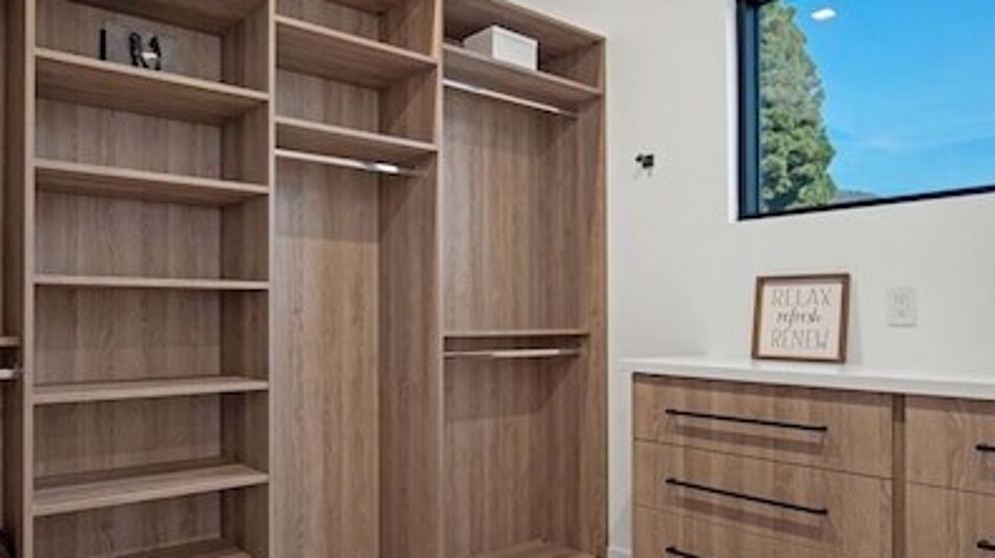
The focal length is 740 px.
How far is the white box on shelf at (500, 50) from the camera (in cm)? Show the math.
Endpoints: (464, 38), (538, 64)
Real span ≈ 31.2 cm
Span in the image = √((538 − 464)² + (64 − 38)²) = 78 px
Distance from the camera = focal length × real span / span in the image = 740 × 31.2 / 78 = 296.0 cm
